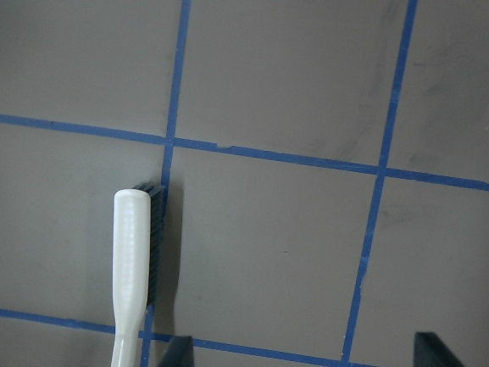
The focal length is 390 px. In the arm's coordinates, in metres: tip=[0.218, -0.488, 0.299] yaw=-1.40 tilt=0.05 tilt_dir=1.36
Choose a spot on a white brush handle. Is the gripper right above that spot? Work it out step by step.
White brush handle: pixel (132, 202)
Spot straight below the gripper: (295, 233)
Offset right in the image ≈ -0.167 m
Offset up in the image ≈ 0.044 m
Image right, in the arm's axes = (cos(yaw), sin(yaw)) = (cos(-1.40), sin(-1.40)) = (0.170, -0.985)
Image up, in the arm's axes = (-sin(yaw), cos(yaw)) = (0.985, 0.170)
Move = offset right · image right + offset up · image up = -0.167 · (0.170, -0.985) + 0.044 · (0.985, 0.170) = (0.015, 0.172) m
New position = tip + move = (0.218, -0.488) + (0.015, 0.172) = (0.233, -0.316) m
Length of the move = √(0.015² + 0.172²) = 0.173 m
Lined up (within 0.02 m)? 0.173 ≥ 0.02, so no
